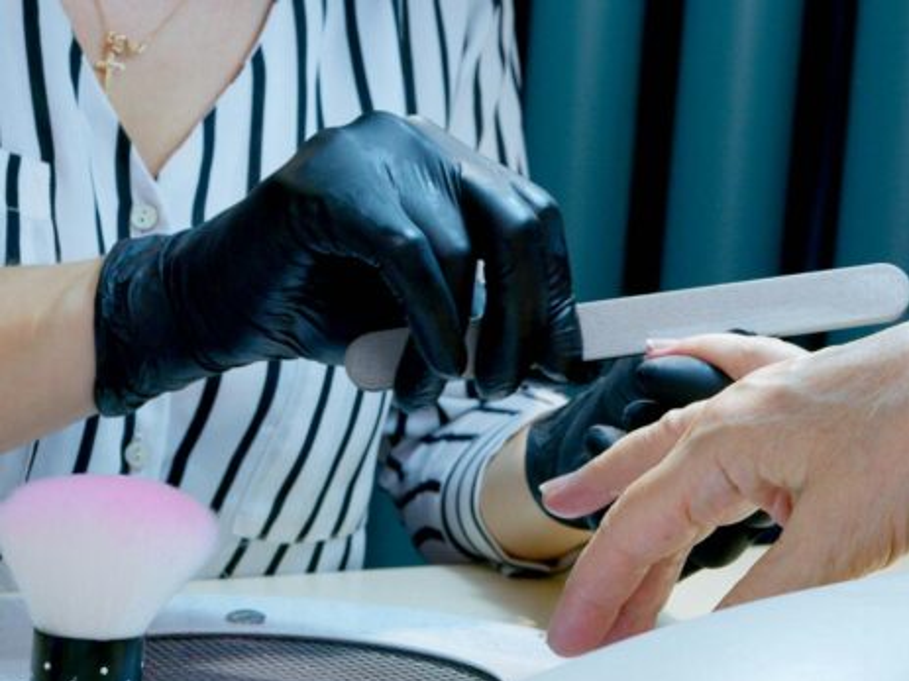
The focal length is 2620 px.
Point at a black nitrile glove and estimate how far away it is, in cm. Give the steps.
Position in the image: (346, 273)
Opposite edges: (95, 313), (562, 238)
Span in pixels = √((562 − 95)² + (313 − 238)²) = 473 px
Real span ≈ 15.6 cm
Depth = focal length × real span ÷ span in pixels = 2620 × 15.6 ÷ 473 = 86.4 cm
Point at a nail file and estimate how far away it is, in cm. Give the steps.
Position in the image: (695, 316)
Opposite edges: (346, 360), (908, 289)
Span in pixels = √((908 − 346)² + (360 − 289)²) = 566 px
Real span ≈ 17.5 cm
Depth = focal length × real span ÷ span in pixels = 2620 × 17.5 ÷ 566 = 81.0 cm
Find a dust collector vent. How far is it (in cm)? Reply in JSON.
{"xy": [303, 678], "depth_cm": 75.3}
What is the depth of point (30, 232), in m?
1.029
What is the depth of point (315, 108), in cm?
114.3
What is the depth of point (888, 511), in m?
0.728
